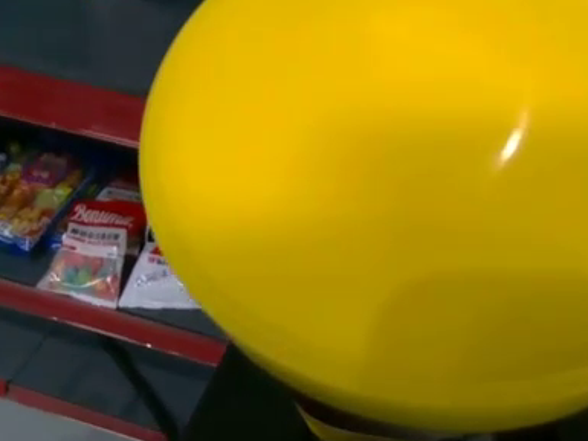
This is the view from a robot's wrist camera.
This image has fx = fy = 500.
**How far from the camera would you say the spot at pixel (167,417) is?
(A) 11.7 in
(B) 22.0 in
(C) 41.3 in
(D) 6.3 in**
(C) 41.3 in

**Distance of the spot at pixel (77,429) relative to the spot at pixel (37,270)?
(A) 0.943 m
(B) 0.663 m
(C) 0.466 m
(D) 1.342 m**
(C) 0.466 m

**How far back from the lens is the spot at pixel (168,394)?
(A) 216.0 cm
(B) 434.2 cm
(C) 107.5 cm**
(C) 107.5 cm

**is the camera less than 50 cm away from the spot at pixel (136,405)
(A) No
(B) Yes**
(A) No

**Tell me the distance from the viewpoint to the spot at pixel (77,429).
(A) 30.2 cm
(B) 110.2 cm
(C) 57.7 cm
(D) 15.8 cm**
(B) 110.2 cm

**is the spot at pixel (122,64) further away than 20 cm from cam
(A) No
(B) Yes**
(B) Yes

